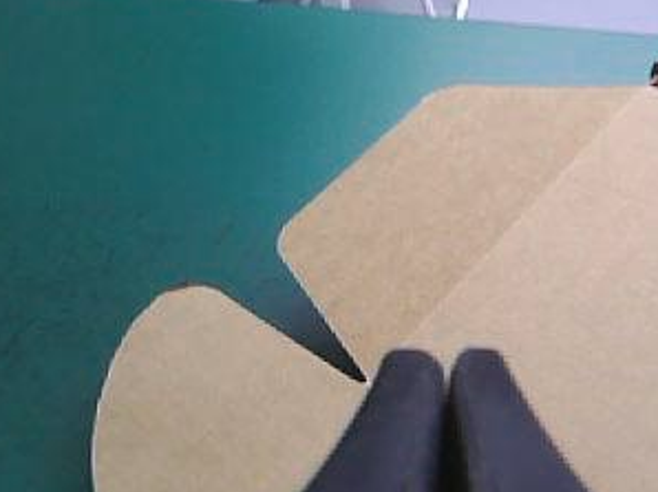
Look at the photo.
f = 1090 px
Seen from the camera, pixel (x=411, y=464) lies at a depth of 9.4 cm.
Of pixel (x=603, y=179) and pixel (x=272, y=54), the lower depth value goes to pixel (x=603, y=179).
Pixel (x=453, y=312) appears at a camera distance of 41.8 cm.
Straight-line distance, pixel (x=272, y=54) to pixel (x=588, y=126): 30.0 cm.
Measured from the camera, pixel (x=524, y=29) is 74.8 cm away.
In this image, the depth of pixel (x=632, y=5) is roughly 271.9 cm.
